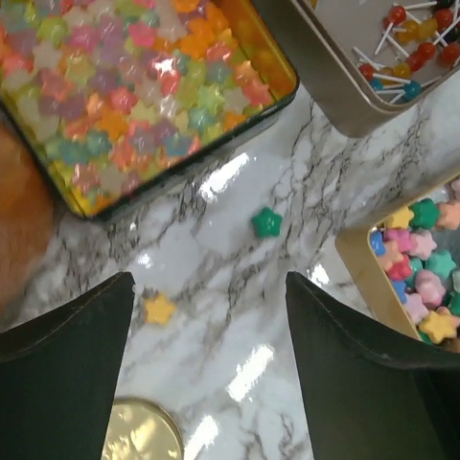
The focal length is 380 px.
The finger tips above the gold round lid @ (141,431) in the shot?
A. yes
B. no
A.
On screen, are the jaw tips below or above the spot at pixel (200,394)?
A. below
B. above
B.
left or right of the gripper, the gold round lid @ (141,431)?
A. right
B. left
B.
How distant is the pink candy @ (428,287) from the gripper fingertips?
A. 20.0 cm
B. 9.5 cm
A.
